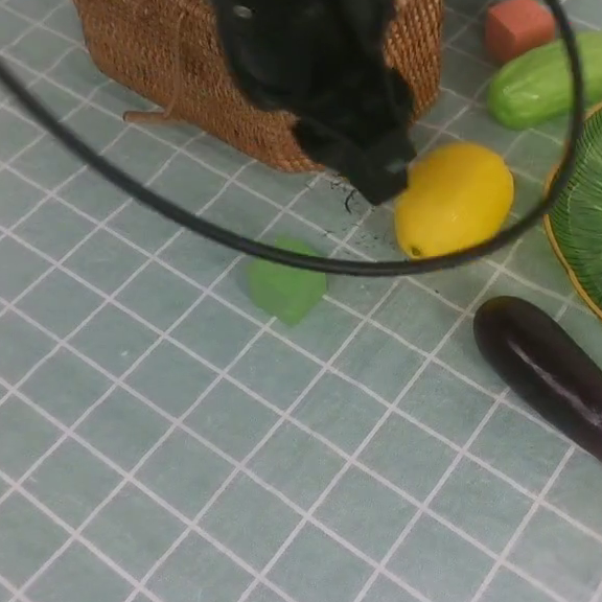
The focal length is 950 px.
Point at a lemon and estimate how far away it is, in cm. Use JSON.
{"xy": [453, 207], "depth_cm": 57.1}
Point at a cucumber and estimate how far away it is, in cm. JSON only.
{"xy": [531, 82], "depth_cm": 65.1}
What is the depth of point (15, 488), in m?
0.53
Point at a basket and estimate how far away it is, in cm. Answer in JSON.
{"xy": [145, 16], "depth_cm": 63.0}
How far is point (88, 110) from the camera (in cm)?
70.9
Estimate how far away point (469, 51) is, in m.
0.73
